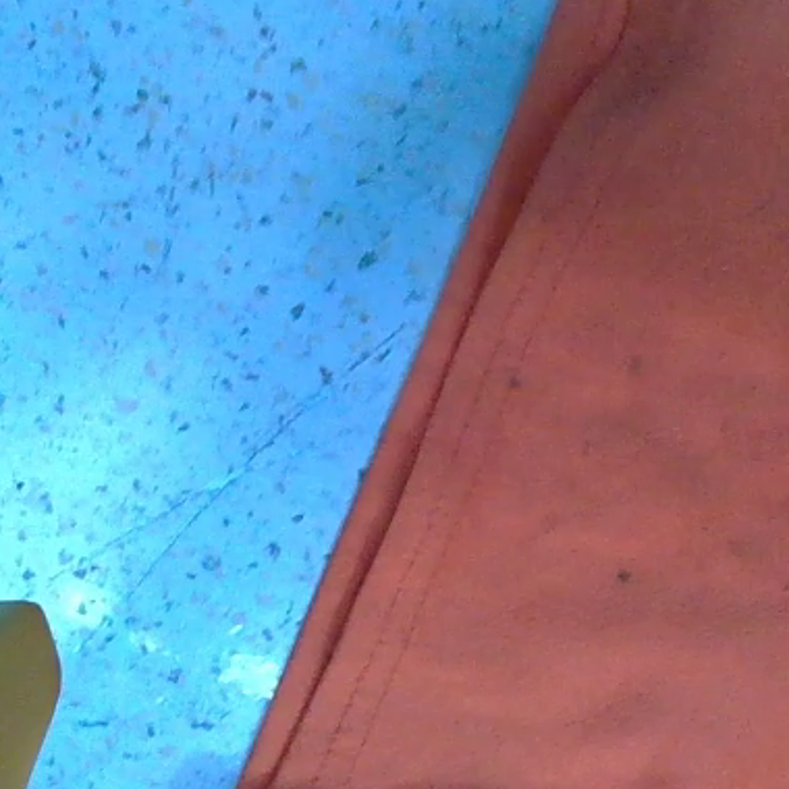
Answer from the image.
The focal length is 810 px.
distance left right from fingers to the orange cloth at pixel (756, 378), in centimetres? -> right: 6.9 centimetres
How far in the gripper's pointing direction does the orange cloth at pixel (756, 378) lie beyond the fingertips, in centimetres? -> 9.3 centimetres
